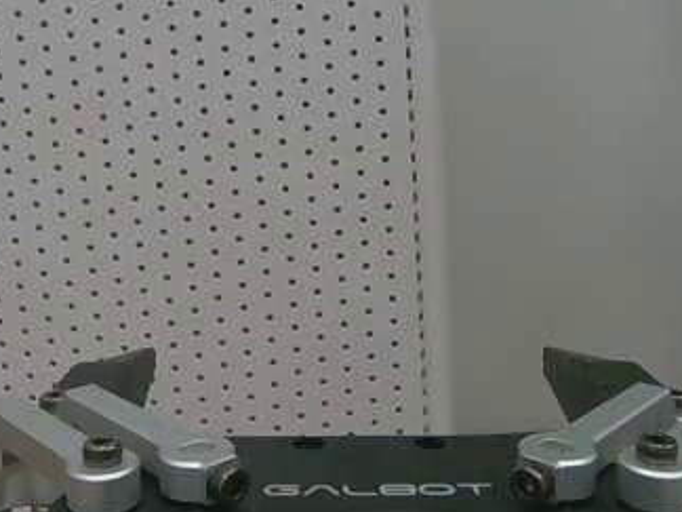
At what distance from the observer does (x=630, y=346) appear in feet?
3.731

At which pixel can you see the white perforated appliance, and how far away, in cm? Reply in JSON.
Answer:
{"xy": [30, 76], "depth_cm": 54.2}

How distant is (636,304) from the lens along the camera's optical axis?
1131 mm

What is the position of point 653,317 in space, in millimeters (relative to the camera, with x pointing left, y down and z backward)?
(-416, 79, -1135)

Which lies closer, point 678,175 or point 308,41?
point 308,41

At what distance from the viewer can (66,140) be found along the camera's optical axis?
552mm

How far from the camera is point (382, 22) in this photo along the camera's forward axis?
54.3 cm

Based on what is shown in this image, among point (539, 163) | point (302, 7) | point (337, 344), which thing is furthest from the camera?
point (539, 163)

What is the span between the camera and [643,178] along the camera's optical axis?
1.095 m

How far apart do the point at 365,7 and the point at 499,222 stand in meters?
0.610

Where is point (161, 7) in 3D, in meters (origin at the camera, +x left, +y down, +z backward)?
(0.120, -0.165, -0.535)

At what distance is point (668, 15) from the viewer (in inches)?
41.31

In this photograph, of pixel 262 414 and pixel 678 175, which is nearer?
pixel 262 414

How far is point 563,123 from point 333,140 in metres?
0.605

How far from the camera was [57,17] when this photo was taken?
0.534m

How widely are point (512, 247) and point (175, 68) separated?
0.672m

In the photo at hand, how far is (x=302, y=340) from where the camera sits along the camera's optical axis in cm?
58.6

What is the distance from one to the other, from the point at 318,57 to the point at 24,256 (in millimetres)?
245
